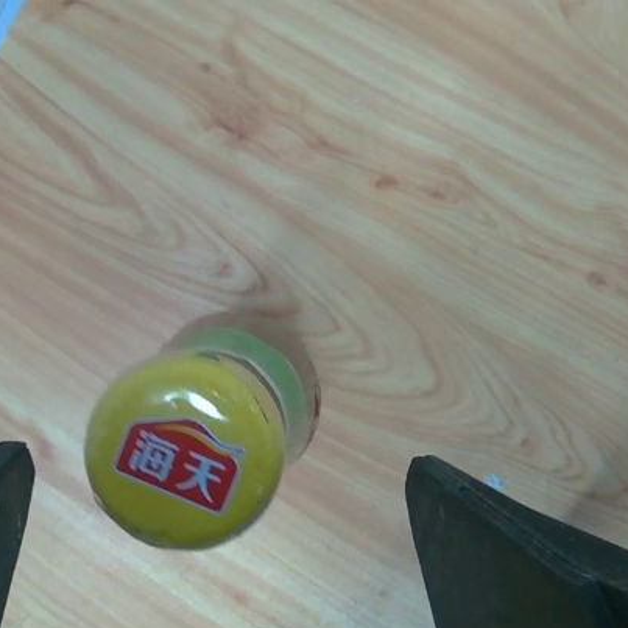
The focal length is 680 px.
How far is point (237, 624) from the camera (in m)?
0.304
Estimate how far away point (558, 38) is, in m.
0.274
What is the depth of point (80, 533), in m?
0.309
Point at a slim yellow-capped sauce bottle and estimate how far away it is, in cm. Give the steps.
Pixel: (204, 416)
Endpoints: (153, 358), (262, 511)
Span in pixels = sqrt((262 - 153)**2 + (511 - 358)**2) = 188 px
Physical span ~ 3.0 cm
Distance from the camera = focal length * physical span / span in pixels = 680 * 3.0 / 188 = 10.9 cm
